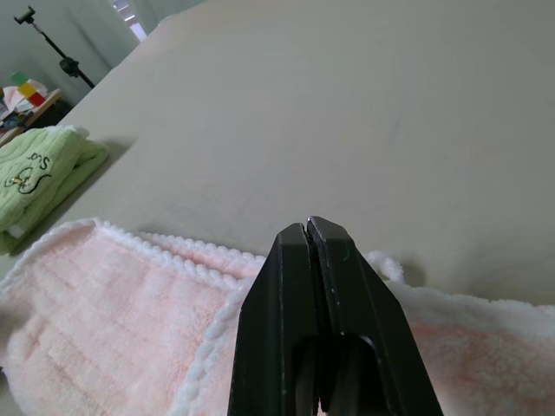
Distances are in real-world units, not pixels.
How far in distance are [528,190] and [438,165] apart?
0.041 meters

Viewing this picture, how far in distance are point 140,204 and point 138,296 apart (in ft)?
0.385

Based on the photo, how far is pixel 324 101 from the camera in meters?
0.260

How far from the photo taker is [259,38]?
414mm

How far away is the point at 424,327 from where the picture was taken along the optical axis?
3.99 inches

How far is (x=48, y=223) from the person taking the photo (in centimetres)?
36.9

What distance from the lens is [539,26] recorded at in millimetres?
202

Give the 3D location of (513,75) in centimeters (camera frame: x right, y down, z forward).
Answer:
(13.2, -7.2, 18.7)

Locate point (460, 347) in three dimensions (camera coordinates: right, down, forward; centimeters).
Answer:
(5.3, 4.0, 9.6)

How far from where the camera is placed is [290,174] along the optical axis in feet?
0.738

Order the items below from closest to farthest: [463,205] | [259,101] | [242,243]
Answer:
[463,205] < [242,243] < [259,101]

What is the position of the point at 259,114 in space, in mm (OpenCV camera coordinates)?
(-12, -79, 295)

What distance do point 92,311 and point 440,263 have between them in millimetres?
197

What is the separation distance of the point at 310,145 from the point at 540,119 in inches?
4.92

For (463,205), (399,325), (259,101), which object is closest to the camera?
(399,325)

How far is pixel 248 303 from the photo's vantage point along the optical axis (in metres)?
0.068

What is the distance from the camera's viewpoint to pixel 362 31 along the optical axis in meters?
0.303

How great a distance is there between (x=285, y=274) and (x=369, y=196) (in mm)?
124

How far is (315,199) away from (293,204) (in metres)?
0.014

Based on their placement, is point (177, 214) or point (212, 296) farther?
point (177, 214)

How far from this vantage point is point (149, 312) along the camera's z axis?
0.621 ft

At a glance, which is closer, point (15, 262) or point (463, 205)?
point (463, 205)
